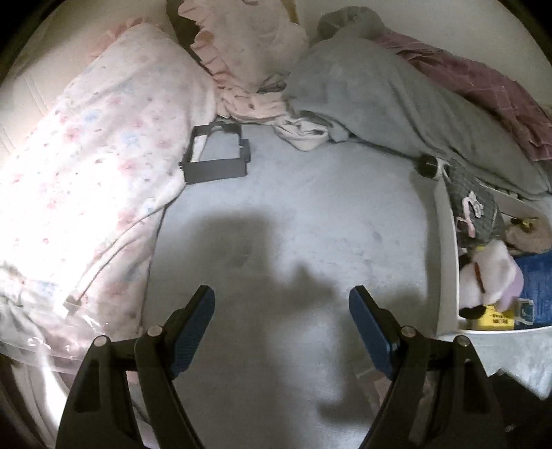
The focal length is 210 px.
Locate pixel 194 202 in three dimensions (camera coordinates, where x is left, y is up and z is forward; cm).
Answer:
(13.3, 4.5, 30.5)

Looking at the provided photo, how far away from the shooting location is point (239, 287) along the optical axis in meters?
0.224

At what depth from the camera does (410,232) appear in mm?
218

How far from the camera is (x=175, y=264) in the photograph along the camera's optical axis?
9.99 inches

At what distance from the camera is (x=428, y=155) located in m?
0.246

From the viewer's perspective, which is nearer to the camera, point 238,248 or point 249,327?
point 249,327

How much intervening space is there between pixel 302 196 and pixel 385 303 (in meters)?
0.167

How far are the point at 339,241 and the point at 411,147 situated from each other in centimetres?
19.0

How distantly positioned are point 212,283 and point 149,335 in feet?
0.557

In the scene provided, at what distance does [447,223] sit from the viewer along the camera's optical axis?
0.185 meters

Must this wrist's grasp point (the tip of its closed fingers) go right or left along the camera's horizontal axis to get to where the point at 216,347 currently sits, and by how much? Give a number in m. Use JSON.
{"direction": "left", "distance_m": 0.067}

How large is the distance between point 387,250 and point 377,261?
1.8cm

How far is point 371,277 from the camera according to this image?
202 millimetres

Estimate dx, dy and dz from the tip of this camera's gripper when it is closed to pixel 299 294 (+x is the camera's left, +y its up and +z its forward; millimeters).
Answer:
(-20, -28, 78)

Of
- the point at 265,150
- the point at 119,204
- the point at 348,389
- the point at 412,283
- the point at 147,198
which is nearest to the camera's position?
the point at 348,389

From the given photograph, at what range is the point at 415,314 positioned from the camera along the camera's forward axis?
17.1cm

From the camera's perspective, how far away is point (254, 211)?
27.6 centimetres

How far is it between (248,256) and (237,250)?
1.6 centimetres

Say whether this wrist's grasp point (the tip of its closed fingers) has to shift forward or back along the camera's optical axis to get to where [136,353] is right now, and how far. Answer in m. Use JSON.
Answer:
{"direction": "back", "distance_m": 0.076}

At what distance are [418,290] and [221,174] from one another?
0.312 metres

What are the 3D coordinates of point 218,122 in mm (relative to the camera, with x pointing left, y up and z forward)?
(122, 216, 368)

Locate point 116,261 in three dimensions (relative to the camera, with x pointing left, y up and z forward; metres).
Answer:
(0.202, -0.037, 0.202)

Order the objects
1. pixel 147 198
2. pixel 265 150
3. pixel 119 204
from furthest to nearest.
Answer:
pixel 265 150, pixel 147 198, pixel 119 204

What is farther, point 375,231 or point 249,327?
point 375,231

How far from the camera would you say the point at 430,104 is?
0.672 ft

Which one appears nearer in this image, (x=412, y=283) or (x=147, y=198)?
(x=412, y=283)

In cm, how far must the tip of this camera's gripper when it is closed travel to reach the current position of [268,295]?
9.0
